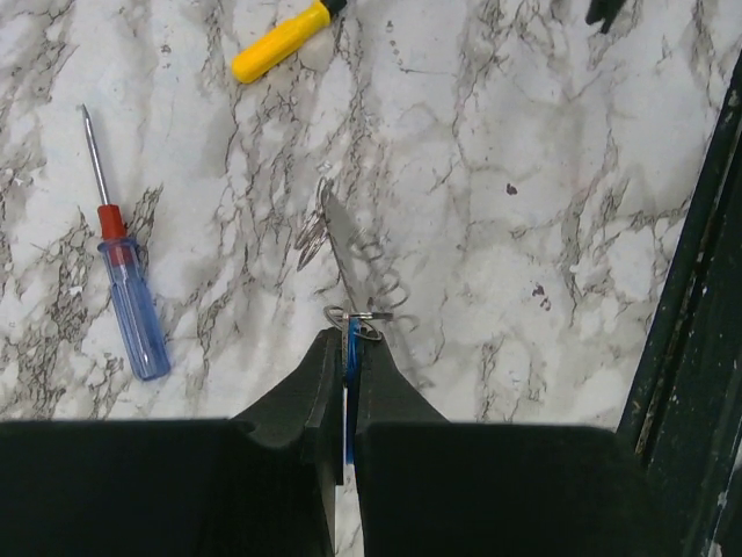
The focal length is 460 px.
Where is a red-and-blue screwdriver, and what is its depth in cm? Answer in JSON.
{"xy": [130, 293], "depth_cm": 29.6}
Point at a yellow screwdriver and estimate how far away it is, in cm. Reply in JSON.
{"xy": [284, 40], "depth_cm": 32.3}
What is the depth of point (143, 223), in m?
0.32
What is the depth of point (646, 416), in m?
0.34
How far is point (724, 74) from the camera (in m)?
0.37
